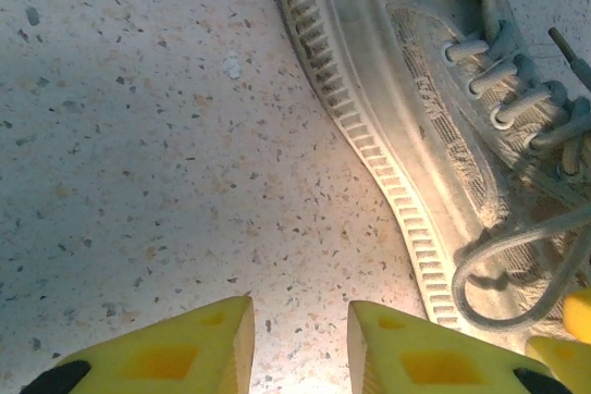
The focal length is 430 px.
1. Forward distance along the approach axis, fingertips to the whitish-grey canvas sneaker at [504, 177]?
That'd be 6.6 cm.
2. Shift the hand to face the whitish-grey canvas sneaker at [504, 177]: how much over and up or down?
Shift it 7.2 cm right and 0.1 cm up.
